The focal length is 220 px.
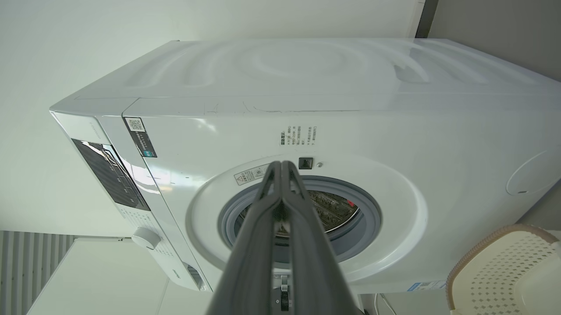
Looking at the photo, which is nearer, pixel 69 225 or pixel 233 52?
pixel 233 52

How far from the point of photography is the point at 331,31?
0.741 metres

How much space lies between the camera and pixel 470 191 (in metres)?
0.365

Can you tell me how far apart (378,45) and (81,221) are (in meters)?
1.790

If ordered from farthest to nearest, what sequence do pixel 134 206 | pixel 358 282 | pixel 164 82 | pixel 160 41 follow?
pixel 160 41 → pixel 358 282 → pixel 134 206 → pixel 164 82

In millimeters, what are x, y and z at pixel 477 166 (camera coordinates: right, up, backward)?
(312, -18, -330)

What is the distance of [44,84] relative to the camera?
31.16 inches

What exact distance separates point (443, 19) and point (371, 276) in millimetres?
818

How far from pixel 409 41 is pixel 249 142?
665 mm

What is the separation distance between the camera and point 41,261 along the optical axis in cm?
125.3

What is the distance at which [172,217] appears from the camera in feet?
1.360

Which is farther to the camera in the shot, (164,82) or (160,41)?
(160,41)

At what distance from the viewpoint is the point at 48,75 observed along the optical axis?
77.3 cm

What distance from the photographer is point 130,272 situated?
124.4 cm

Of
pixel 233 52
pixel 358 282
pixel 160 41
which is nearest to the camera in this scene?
pixel 233 52

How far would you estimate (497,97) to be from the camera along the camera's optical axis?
0.988ft

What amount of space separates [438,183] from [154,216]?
0.515m

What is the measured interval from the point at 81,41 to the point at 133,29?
199 millimetres

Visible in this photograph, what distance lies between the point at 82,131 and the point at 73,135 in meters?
0.026

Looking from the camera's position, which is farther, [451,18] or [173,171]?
[451,18]

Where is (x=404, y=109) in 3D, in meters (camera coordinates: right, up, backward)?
(0.161, 0.059, -0.276)

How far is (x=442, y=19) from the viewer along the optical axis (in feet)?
2.212

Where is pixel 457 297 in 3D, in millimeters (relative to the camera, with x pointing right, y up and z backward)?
(401, -322, -464)
